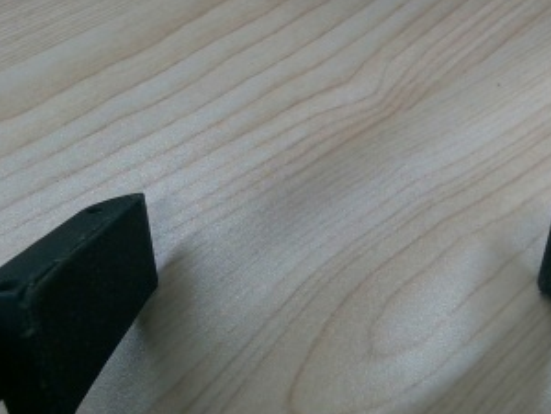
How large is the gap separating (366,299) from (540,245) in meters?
0.05

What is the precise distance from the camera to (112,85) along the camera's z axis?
12.4 cm

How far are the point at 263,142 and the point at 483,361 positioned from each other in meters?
0.08

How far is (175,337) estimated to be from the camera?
93mm

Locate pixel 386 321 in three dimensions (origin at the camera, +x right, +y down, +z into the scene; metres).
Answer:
(0.025, 0.026, 0.089)

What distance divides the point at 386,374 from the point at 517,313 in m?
0.03

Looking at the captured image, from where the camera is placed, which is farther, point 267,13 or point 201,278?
point 267,13

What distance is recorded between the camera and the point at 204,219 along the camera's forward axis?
10.4cm

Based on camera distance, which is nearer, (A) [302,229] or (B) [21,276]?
(B) [21,276]

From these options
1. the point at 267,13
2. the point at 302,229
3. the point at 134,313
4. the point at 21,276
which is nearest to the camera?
the point at 21,276

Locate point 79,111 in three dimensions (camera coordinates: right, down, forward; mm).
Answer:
(-56, -28, 121)

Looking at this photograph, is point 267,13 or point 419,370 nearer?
point 419,370

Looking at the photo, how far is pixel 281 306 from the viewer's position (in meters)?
0.09

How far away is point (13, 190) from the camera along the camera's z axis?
11.2cm

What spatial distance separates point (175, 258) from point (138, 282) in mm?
20

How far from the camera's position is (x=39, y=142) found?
117mm

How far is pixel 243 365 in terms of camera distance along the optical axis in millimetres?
89

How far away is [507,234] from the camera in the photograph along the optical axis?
0.09 m

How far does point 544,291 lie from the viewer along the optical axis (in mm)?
87

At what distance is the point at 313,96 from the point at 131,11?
0.07m

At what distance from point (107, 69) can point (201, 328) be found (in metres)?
0.09

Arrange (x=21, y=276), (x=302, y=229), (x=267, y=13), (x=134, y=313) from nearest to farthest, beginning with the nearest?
(x=21, y=276) → (x=134, y=313) → (x=302, y=229) → (x=267, y=13)

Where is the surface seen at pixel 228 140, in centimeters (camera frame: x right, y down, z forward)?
(-1.3, -1.8, 11.3)
